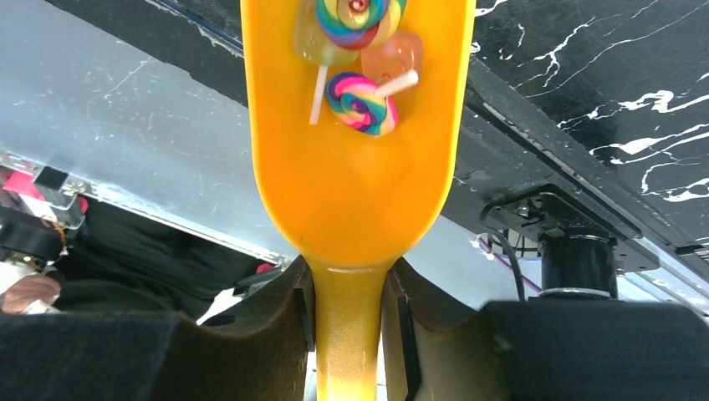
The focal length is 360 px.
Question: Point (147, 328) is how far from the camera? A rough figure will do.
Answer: around 3 centimeters

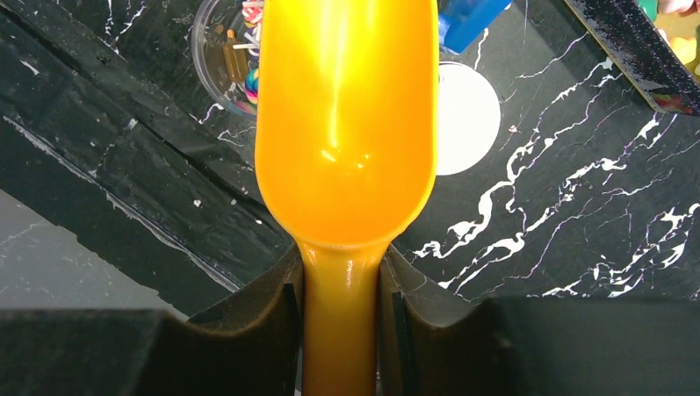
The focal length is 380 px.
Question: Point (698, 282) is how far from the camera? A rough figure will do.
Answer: around 35 centimeters

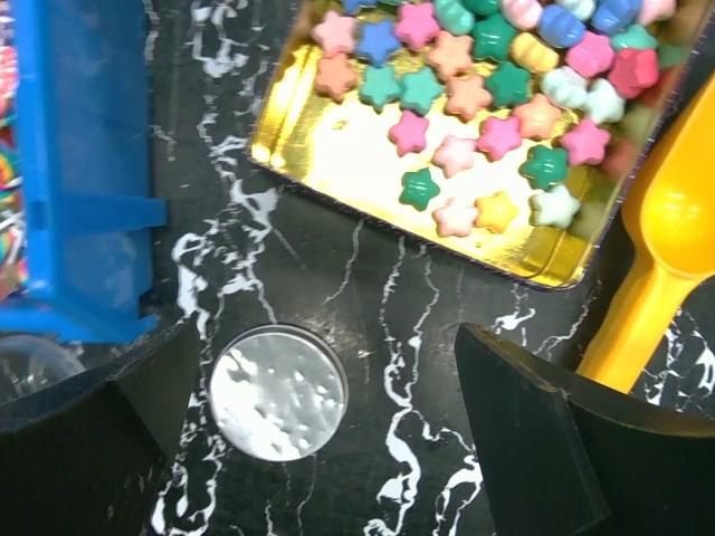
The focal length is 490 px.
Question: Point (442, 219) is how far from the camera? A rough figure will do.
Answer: around 27 centimeters

